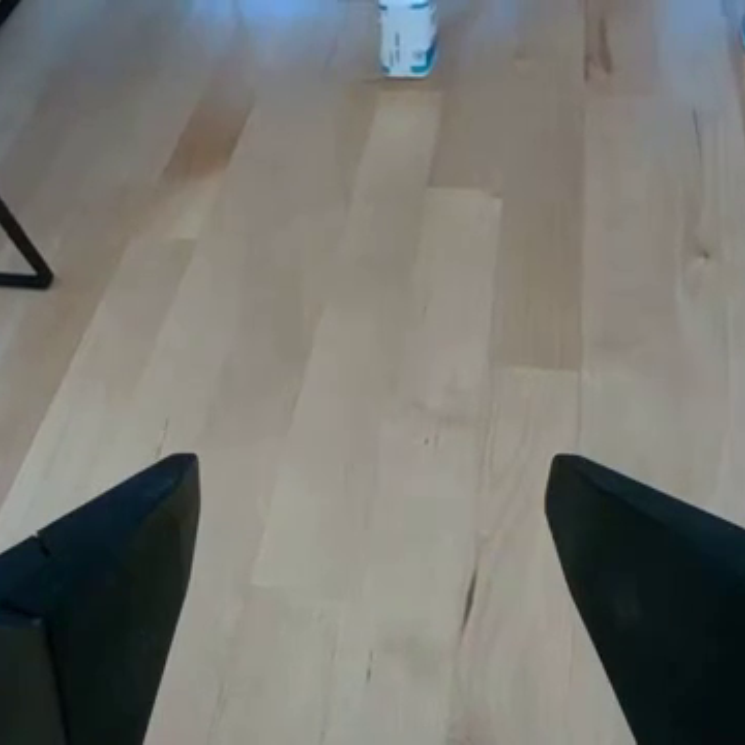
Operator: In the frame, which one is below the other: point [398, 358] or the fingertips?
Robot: The fingertips.
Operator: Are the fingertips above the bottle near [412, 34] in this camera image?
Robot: No.
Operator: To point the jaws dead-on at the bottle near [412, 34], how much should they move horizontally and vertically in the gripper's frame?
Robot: 2.4 inches right, then 4.8 inches up.
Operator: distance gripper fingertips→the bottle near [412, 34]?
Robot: About 17.5 inches.
